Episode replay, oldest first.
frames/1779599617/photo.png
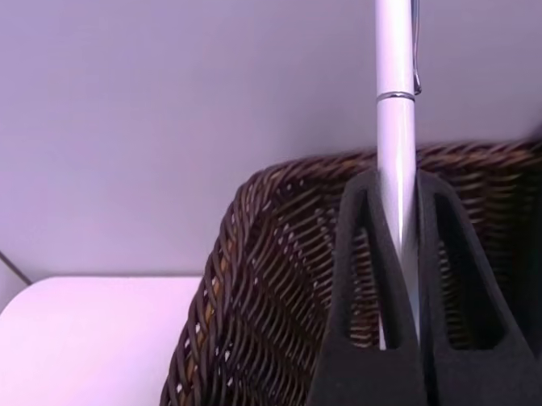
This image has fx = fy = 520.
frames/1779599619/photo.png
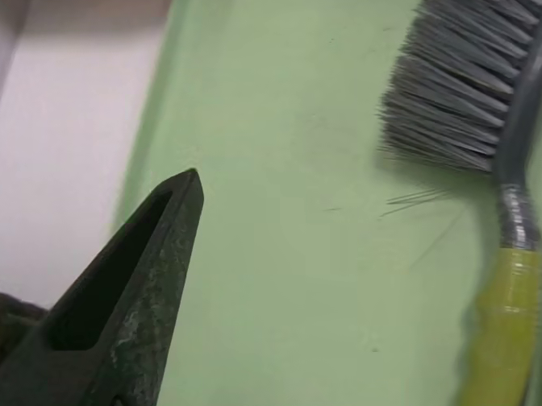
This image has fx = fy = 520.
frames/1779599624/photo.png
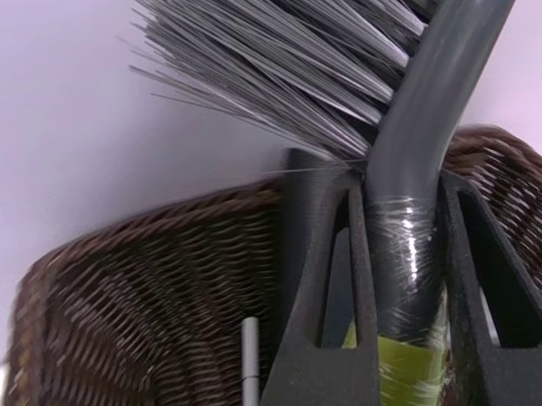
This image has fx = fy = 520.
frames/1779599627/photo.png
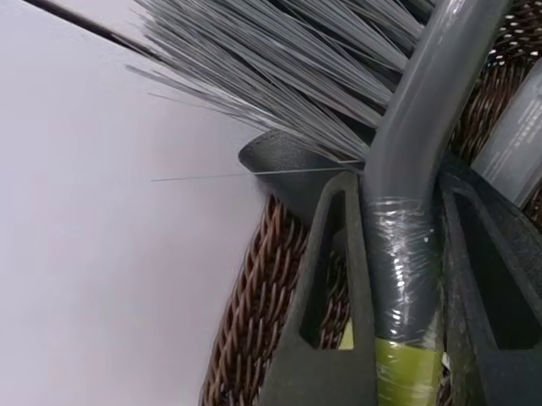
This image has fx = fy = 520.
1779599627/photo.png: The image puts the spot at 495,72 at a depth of 28.8 centimetres.
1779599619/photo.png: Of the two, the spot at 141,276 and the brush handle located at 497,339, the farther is the brush handle located at 497,339.
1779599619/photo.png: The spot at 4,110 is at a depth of 44.8 centimetres.
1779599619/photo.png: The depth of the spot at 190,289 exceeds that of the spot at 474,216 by 6.7 centimetres.
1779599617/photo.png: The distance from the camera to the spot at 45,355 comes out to 36.1 centimetres.
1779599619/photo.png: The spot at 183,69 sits 36.5 centimetres from the camera.
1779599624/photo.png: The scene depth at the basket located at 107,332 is 32.2 centimetres.
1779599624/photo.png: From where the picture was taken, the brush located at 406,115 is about 10.7 centimetres away.
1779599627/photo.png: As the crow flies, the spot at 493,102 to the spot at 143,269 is 20.8 centimetres.
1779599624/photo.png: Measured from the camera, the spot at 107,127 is 26.5 centimetres away.
